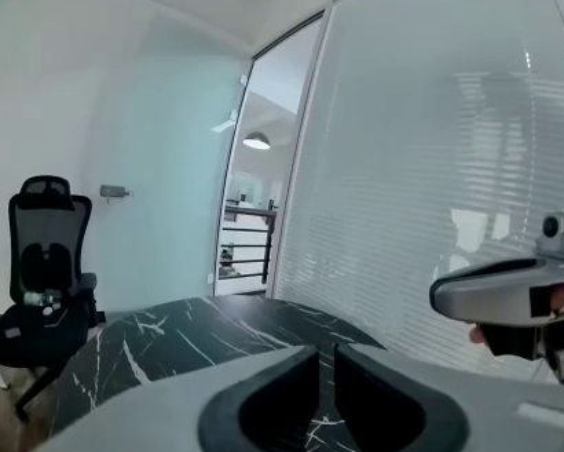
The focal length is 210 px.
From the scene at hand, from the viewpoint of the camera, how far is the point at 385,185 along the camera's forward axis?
0.639 meters

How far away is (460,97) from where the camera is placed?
1.473 ft

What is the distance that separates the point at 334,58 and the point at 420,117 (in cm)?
62.4

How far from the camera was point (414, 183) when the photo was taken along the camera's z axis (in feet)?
1.836

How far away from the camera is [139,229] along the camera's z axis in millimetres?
1478

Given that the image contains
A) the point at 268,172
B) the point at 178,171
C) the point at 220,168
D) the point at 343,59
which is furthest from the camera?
the point at 268,172

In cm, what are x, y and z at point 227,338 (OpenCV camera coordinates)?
(-15.5, 29.2, 51.4)

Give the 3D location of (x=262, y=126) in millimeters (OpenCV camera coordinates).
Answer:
(-297, -1324, 2717)

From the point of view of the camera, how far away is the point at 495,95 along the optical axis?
361mm

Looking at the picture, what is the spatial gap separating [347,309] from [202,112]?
5.786 ft

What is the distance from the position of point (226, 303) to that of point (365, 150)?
74.3cm

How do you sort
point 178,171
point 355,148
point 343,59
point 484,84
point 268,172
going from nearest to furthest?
point 484,84, point 355,148, point 343,59, point 178,171, point 268,172

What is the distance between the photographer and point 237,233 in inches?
92.75

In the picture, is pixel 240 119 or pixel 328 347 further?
pixel 240 119

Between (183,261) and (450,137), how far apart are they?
190.4 cm

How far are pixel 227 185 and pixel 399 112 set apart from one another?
1.524 meters

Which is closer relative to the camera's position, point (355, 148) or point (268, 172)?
point (355, 148)

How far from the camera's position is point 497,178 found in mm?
368

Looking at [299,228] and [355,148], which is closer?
[355,148]

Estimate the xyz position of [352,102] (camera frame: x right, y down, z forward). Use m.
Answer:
(0.273, -0.526, 0.780)

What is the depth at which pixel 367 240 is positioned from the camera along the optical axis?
673 millimetres

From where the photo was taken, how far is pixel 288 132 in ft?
9.254

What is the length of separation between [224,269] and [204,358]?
1.957 m
